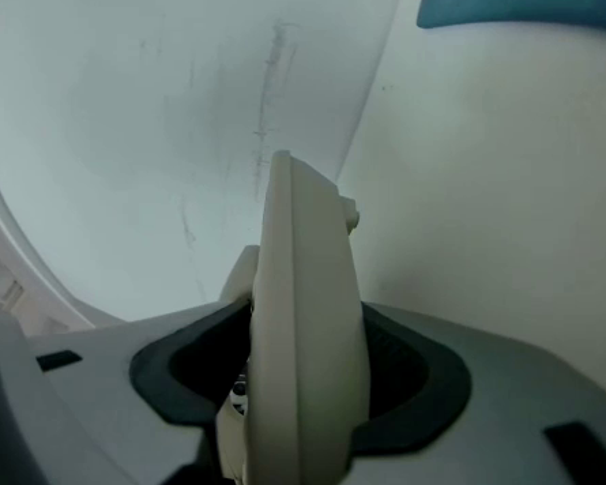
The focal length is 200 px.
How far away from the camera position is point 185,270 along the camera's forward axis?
1.897ft

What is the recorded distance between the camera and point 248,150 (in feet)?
1.001

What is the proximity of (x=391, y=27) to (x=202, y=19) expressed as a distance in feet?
0.840

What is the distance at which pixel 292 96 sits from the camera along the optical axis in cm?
24.2

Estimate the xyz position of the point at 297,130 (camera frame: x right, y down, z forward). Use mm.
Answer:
(-7, -170, 281)

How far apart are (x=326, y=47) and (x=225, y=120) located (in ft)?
0.600

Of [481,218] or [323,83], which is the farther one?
[323,83]

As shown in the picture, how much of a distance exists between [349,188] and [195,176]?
0.278 metres

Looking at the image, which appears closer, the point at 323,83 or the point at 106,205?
the point at 323,83

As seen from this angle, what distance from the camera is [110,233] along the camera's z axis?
18.55 inches

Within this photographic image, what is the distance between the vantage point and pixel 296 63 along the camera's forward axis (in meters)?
0.208

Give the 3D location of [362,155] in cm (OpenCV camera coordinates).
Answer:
(8.3, -11.5, 25.7)

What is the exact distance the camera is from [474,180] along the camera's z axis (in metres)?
0.100

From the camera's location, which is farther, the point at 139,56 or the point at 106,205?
the point at 106,205

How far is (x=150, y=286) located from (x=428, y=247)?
0.882 m

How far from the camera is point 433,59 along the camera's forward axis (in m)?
0.118

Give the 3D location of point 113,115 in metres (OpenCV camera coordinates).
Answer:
(-0.342, -0.212, 0.237)

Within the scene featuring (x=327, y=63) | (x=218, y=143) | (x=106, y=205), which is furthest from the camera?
(x=106, y=205)

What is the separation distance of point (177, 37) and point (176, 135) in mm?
157

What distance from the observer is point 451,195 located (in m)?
0.119

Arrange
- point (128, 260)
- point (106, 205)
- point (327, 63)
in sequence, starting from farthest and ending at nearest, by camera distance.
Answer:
1. point (128, 260)
2. point (106, 205)
3. point (327, 63)

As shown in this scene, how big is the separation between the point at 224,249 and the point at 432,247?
0.462 m

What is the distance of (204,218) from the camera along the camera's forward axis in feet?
1.376
